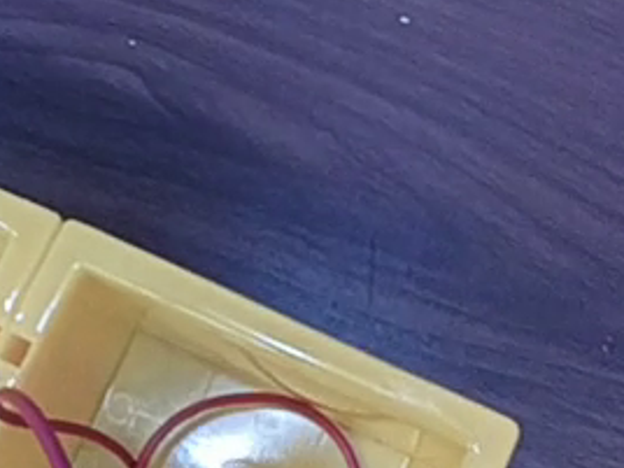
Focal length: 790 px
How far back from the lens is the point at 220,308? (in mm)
180 millimetres
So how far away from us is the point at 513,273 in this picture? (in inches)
10.5 inches
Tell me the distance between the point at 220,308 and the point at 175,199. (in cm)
9.8 centimetres
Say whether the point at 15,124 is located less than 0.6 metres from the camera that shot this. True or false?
true
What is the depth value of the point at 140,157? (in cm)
27.4 centimetres
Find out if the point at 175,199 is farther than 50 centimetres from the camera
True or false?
false
